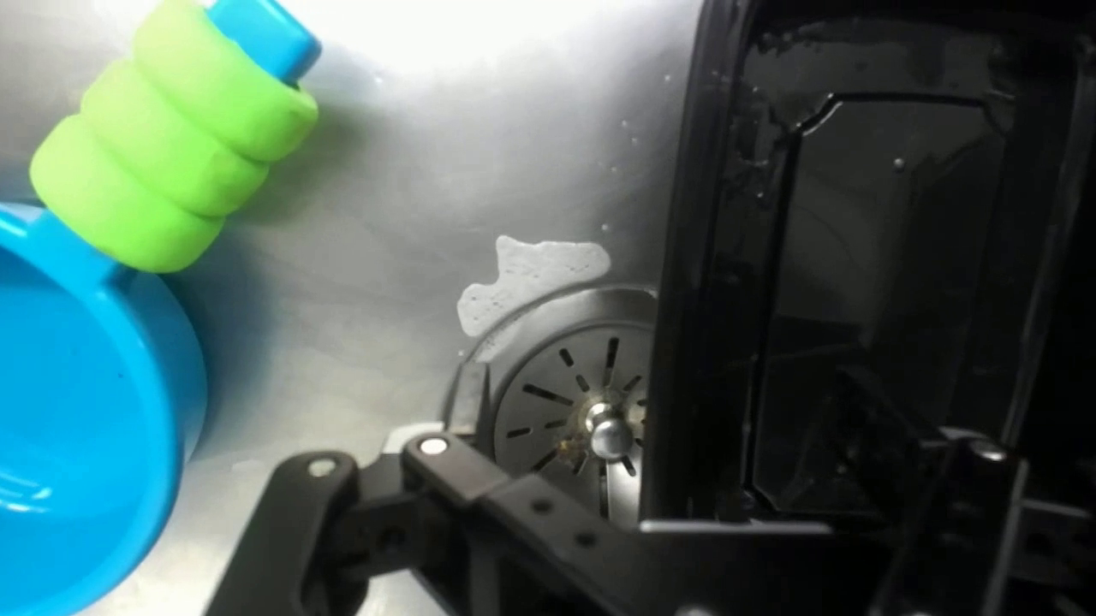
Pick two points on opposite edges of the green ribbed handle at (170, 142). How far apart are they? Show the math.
Actual span ≈ 5.1 cm
Opposite edges: (88, 242), (245, 54)
Apparent span = √((245 − 88)² + (242 − 54)²) = 245 px
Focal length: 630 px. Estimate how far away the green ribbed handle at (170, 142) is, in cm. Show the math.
Distance from the camera = focal length × actual span / apparent span = 630 × 5.1 / 245 = 13.1 cm
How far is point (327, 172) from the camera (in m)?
0.176
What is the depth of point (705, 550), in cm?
8.8
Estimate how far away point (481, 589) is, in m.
0.099
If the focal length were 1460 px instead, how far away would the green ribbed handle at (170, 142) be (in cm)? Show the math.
Distance from the camera = focal length × actual span / apparent span = 1460 × 5.1 / 245 = 30.4 cm
